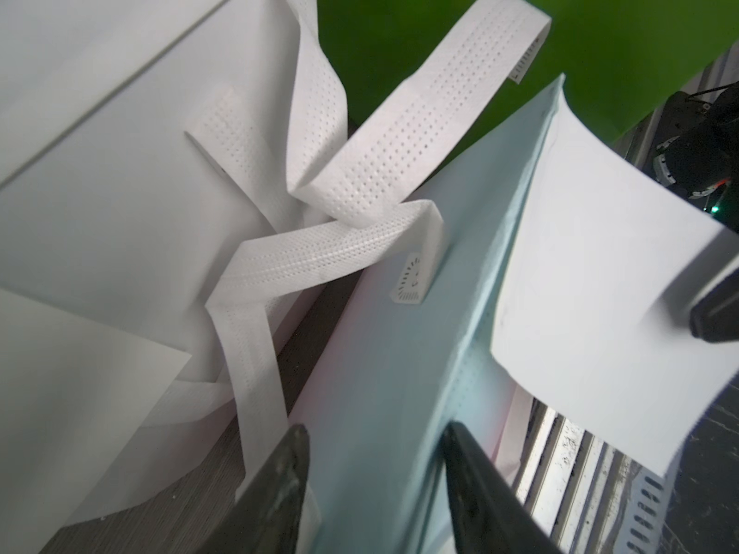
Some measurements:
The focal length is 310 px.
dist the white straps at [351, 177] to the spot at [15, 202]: 3.6 inches
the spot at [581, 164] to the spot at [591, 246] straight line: 1.0 inches
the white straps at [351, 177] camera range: 3.8 inches
